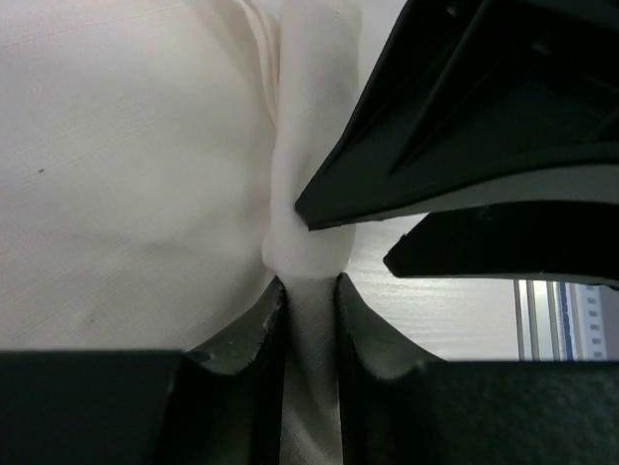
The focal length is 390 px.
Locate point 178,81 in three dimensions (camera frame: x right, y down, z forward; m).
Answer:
(-0.049, -0.057, 0.147)

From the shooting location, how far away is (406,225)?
0.685 ft

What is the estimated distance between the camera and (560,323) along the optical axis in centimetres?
28.6

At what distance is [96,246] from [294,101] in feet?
0.291

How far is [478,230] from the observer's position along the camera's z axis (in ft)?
0.501

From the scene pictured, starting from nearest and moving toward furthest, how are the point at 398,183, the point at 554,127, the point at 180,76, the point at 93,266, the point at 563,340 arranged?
the point at 554,127, the point at 398,183, the point at 93,266, the point at 180,76, the point at 563,340

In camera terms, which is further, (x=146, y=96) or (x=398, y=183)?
(x=146, y=96)

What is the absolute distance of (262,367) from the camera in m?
0.084

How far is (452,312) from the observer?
0.219 metres

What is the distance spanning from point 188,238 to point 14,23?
8.4cm

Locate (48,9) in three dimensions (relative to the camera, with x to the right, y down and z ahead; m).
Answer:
(-0.084, -0.072, 0.125)

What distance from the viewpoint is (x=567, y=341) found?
0.287 metres

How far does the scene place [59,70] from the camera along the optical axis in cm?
12.4

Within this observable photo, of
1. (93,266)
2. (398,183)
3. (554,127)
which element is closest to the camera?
(554,127)

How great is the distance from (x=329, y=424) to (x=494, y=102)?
0.124 metres

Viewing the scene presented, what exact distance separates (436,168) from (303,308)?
2.71 inches

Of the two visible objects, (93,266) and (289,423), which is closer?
(93,266)

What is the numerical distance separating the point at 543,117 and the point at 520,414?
0.230ft

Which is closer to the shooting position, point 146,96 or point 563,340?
point 146,96

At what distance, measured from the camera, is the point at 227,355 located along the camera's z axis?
7.8 centimetres

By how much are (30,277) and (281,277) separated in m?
0.077

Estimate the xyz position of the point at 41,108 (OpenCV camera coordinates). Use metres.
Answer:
(-0.082, -0.038, 0.120)

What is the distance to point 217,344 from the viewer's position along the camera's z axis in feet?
0.281
